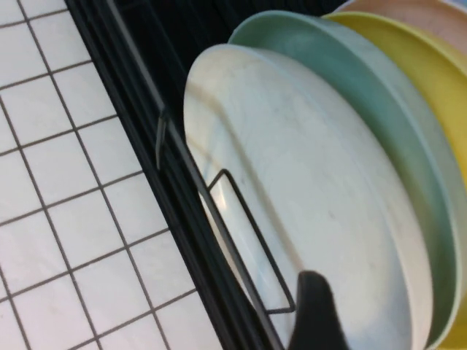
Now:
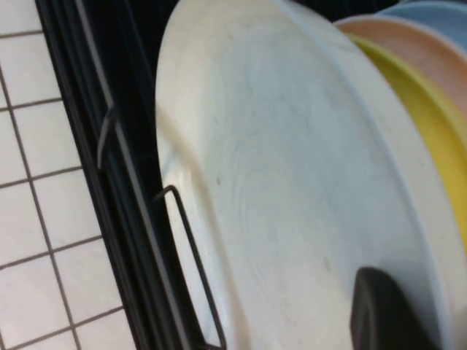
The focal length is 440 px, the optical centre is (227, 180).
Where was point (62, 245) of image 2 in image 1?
[135, 240]
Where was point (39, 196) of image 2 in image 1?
[110, 200]
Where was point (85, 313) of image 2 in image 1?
[162, 298]
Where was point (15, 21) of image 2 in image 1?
[69, 53]
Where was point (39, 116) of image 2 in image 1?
[100, 131]
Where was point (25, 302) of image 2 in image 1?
[110, 293]
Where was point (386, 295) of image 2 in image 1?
on the gripper
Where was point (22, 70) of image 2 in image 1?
[82, 94]
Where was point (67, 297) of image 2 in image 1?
[145, 285]
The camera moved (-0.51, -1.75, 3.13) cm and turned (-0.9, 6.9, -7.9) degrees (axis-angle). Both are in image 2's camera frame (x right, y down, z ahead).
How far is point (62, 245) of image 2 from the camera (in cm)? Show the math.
In image 1: (135, 240)
Lens distortion: small
With the camera's turn undone = (135, 240) rotated by (0.9, -6.9, 7.9) degrees = (71, 218)
Parallax in y = 218 - 245 = -27 px
Pixels from centre = 218 - 180 = 38 px
Depth = (focal length * move down - pixels from centre * move ahead) / parallax = (440 * (-1.75) - 38 * 3.13) / (-27) = (-770 - 118.94) / (-27) = -888.94 / (-27) = 32.9 cm
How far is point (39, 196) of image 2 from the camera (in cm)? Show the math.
In image 1: (110, 200)
Lens distortion: small
With the camera's turn undone = (110, 200) rotated by (0.9, -6.9, 7.9) degrees = (50, 173)
Parallax in y = 173 - 196 = -23 px
Pixels from centre = 173 - 180 = -7 px
Depth = (focal length * move down - pixels from centre * move ahead) / parallax = (440 * (-1.75) - (-7) * 3.13) / (-23) = (-770 - (-21.91)) / (-23) = -748.09 / (-23) = 32.5 cm
